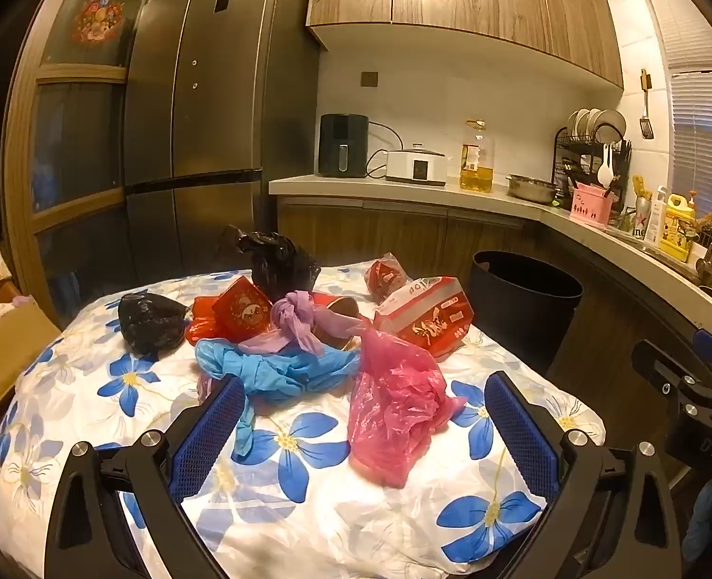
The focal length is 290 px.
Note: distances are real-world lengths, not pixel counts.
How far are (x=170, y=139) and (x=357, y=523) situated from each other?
1.20 meters

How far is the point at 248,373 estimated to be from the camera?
0.24m

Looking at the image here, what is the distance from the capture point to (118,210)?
96.8 cm

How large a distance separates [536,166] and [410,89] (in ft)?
2.57

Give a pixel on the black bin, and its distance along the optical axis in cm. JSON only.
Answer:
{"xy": [526, 299], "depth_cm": 38.5}

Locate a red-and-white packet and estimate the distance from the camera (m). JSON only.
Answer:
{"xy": [426, 318], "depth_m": 0.350}

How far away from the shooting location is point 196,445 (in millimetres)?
68

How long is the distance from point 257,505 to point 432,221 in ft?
3.12

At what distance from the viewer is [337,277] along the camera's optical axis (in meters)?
0.60

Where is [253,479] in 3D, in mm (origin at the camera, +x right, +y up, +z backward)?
(-83, -151, -187)

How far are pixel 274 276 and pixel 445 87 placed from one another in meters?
1.45

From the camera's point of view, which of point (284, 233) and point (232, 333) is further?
point (284, 233)

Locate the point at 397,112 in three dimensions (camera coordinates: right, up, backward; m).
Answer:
(0.208, 0.904, -1.284)

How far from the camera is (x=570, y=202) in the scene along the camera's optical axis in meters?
1.12

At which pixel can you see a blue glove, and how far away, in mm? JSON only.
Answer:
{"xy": [280, 370], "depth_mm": 270}

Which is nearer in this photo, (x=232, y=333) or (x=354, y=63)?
(x=232, y=333)

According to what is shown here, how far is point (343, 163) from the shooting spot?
1.17 metres

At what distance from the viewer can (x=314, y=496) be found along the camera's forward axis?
18.5cm

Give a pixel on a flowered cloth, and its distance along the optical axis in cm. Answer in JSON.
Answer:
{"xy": [317, 508], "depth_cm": 17.5}

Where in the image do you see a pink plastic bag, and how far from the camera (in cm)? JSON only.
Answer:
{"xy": [393, 413], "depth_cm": 21.4}

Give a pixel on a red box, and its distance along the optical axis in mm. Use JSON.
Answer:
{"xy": [242, 309], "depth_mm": 288}

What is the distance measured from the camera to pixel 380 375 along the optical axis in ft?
0.82

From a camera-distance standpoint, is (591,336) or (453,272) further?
(453,272)
